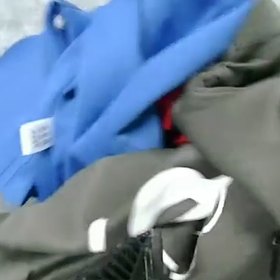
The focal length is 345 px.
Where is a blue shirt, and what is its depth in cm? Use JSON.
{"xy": [94, 78], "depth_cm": 15.1}
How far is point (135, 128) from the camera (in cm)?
15.7
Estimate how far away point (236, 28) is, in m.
0.153
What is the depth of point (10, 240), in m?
0.159
